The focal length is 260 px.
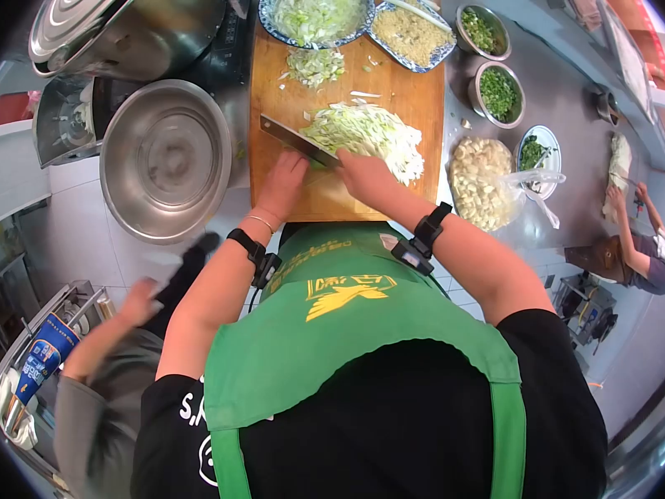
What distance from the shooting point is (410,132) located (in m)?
0.50

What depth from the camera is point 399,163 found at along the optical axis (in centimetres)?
52.5

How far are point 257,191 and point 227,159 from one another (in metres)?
0.10

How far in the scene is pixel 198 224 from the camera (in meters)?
0.47

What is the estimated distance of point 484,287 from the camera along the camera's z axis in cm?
29.7

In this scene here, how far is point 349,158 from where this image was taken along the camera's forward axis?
0.42 meters

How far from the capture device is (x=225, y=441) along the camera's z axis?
120mm

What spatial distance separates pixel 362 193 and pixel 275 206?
0.16m

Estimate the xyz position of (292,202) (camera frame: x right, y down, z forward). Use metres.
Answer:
(-0.074, -0.086, 0.463)

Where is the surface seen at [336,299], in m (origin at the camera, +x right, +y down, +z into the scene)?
(0.003, 0.044, 0.222)

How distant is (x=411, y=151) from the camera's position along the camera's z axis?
0.52m

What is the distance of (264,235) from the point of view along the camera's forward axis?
17.06 inches

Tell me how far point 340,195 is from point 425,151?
0.22 meters

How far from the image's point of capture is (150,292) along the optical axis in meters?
0.61

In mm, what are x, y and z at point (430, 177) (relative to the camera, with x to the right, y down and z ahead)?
(229, -170, 552)
